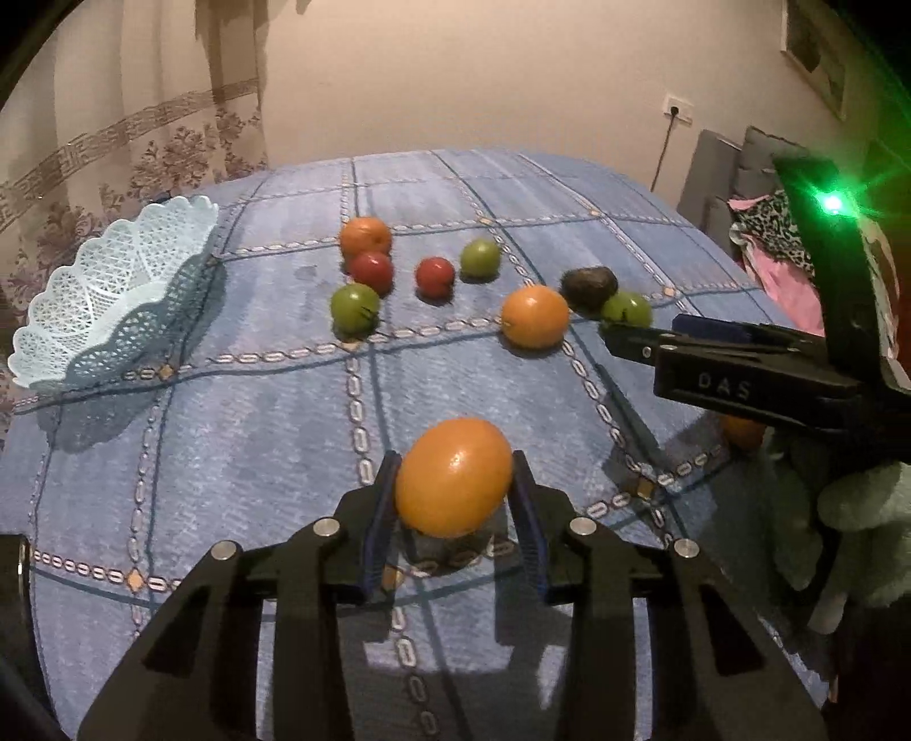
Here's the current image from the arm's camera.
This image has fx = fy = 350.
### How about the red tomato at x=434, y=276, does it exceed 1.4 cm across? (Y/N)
Y

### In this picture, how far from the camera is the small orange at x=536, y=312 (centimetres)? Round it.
19 cm

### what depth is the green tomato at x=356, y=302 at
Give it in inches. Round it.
7 in

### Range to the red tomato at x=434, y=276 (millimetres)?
214 mm

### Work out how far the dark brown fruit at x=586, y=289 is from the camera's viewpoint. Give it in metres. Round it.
0.22 m

